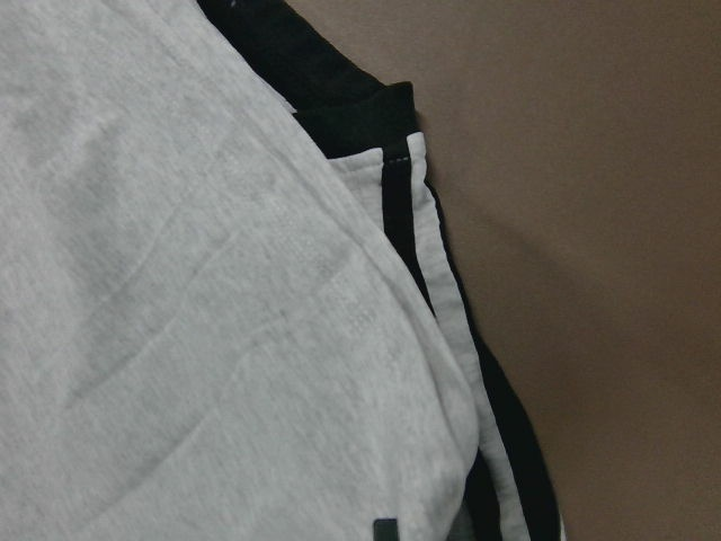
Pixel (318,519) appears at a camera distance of 7 in.
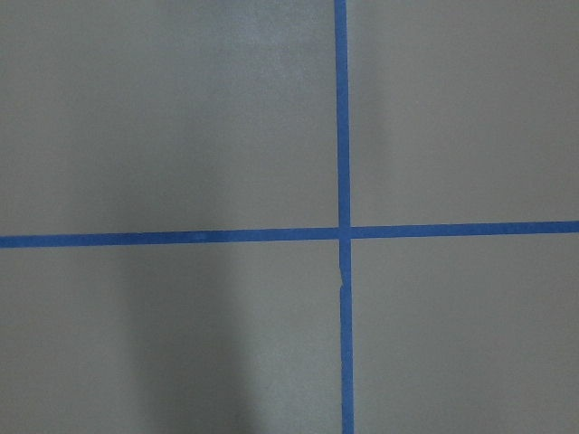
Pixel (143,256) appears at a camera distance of 14 in.
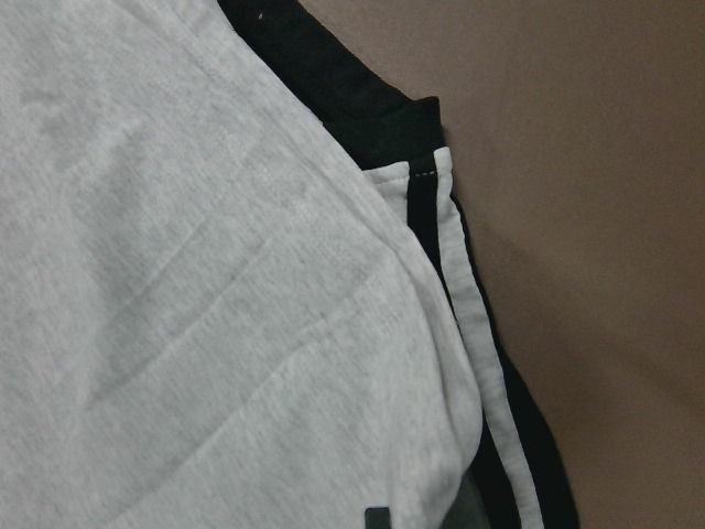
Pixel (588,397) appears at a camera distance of 7 in.
